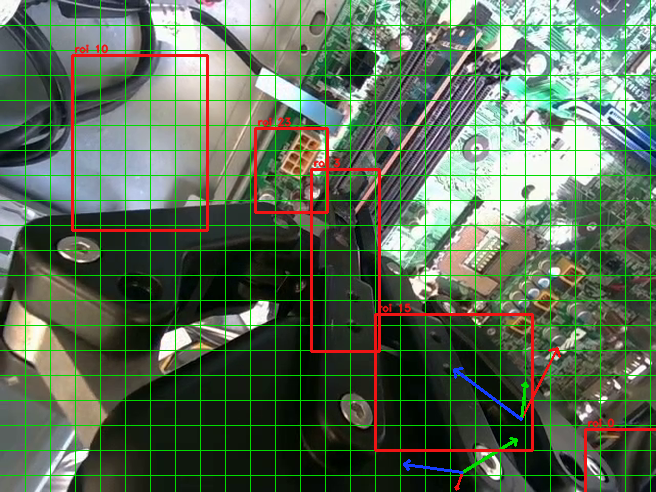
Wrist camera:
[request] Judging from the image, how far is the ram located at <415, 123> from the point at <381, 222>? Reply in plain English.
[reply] The vector from the ram located at <415, 123> to the point at <381, 222> has a length of 4.9cm.
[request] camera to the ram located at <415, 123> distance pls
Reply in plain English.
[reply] The range from the camera to the ram located at <415, 123> is 16.0cm.
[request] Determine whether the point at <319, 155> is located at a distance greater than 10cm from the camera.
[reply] Yes.
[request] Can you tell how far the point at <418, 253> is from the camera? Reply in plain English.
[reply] The point at <418, 253> has a depth from the camera of 20.3cm.
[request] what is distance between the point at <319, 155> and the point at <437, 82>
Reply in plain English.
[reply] A string stretched from the point at <319, 155> to the point at <437, 82> would measure 5.5cm.
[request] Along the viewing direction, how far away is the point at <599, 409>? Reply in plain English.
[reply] The distance from the camera to the point at <599, 409> is 24.8cm.
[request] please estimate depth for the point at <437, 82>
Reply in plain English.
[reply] Measured from the camera, the point at <437, 82> is 15.7cm away.
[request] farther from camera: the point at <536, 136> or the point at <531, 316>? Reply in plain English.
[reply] Out of the point at <536, 136> and the point at <531, 316>, the one further from the camera is the point at <531, 316>.
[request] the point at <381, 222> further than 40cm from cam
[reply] No.
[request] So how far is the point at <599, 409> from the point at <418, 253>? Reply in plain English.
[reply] The actual distance between the point at <599, 409> and the point at <418, 253> is close to 16.2cm.
